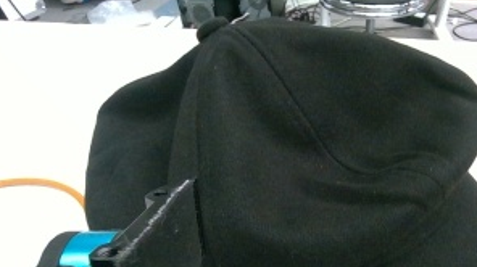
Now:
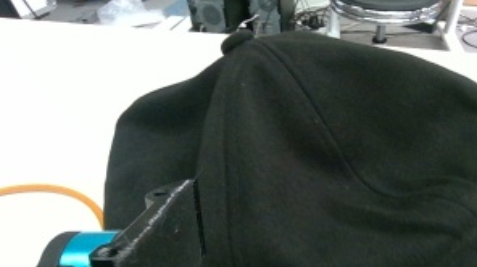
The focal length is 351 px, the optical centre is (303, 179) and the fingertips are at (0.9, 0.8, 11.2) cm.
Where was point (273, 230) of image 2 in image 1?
[242, 203]
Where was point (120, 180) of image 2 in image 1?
[100, 166]
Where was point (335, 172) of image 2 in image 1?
[309, 152]
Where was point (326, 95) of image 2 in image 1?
[298, 77]
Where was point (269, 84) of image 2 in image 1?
[242, 67]
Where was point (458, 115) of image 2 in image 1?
[428, 93]
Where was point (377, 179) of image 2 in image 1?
[350, 156]
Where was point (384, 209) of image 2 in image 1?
[354, 184]
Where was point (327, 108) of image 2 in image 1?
[300, 90]
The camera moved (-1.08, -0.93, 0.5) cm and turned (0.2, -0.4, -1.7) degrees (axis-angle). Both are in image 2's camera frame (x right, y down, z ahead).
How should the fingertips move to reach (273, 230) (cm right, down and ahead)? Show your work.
Same point in image 1: (242, 203)
Lens distortion: small
Corrected for the turn = (242, 203) rotated by (-0.2, 0.4, 1.7) degrees = (244, 202)
Shift in x = 244 − 273 = -29 px
Pixels from centre = 244 − 303 = -59 px
Depth = (focal length × move right − pixels from centre × move ahead) ÷ shift = (351 × (-1.08) − (-59) × 0.5) ÷ (-29) = (-379.08 − (-29.5)) ÷ (-29) = -349.58 ÷ (-29) = 12.1 cm
Right of the camera = (x − centre x) × depth ÷ focal length = (273 − 303) × 12.1 ÷ 351 = -1.0 cm
Down from the camera = (y − centre y) × depth ÷ focal length = (230 − 179) × 12.1 ÷ 351 = 1.8 cm
From the fingertips = (right, down, depth) − fingertips = (-1.0, 1.8, 12.1) − (0.9, 0.8, 11.2) = (-1.9, 1.0, 0.9) cm
Is that point where the fingertips would close? maybe
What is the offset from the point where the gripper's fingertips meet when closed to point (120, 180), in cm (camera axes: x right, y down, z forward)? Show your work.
Same point in image 1: (100, 166)
Lens distortion: small
Corrected for the turn = (100, 166) rotated by (-0.2, 0.4, 1.7) degrees = (104, 161)
Shift in y = 161 − 180 = -19 px
Pixels from centre = 161 − 179 = -18 px
Depth = (focal length × move down − pixels from centre × move ahead) ÷ shift = (351 × (-0.93) − (-18) × 0.5) ÷ (-19) = (-326.43 − (-9)) ÷ (-19) = -317.43 ÷ (-19) = 16.7 cm
Right of the camera = (x − centre x) × depth ÷ focal length = (120 − 303) × 16.7 ÷ 351 = -8.7 cm
Down from the camera = (y − centre y) × depth ÷ focal length = (180 − 179) × 16.7 ÷ 351 = 0.0 cm
From the fingertips = (right, down, depth) − fingertips = (-8.7, 0.0, 16.7) − (0.9, 0.8, 11.2) = (-9.6, -0.8, 5.5) cm
Is that point where the fingertips would close? no
